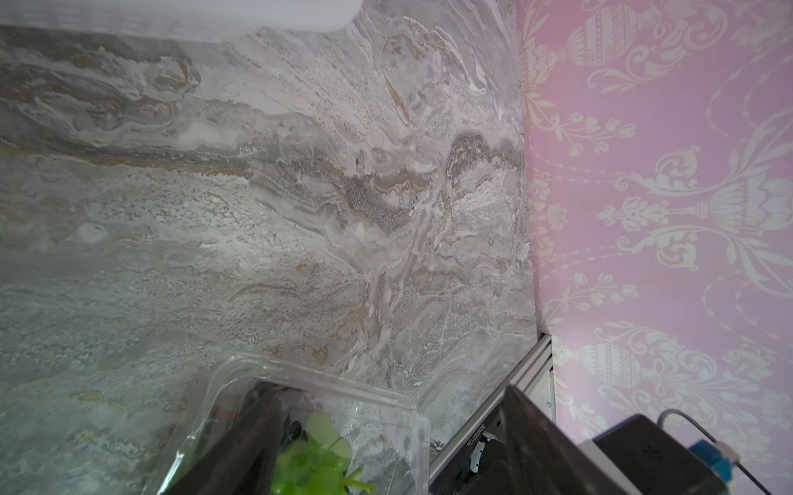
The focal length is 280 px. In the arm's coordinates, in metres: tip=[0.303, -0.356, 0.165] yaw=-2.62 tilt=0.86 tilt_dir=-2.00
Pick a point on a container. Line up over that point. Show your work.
Container: pixel (376, 416)
Going straight down, the gripper lands at: (252, 315)
Offset right in the image ≈ 0.116 m
Offset up in the image ≈ -0.117 m
Image right, in the arm's axes = (cos(yaw), sin(yaw)) = (cos(-2.62), sin(-2.62)) = (-0.867, -0.498)
Image up, in the arm's axes = (-sin(yaw), cos(yaw)) = (0.498, -0.867)
Move = offset right * image right + offset up * image up = 0.116 * (-0.867, -0.498) + (-0.117) * (0.498, -0.867) = (-0.159, 0.044) m
New position = tip + move = (0.303, -0.356) + (-0.159, 0.044) = (0.144, -0.312) m
Length of the move = sqrt((-0.159)^2 + 0.044^2) = 0.165 m
Lined up already (within 0.02 m)? 0.165 >= 0.02, so no
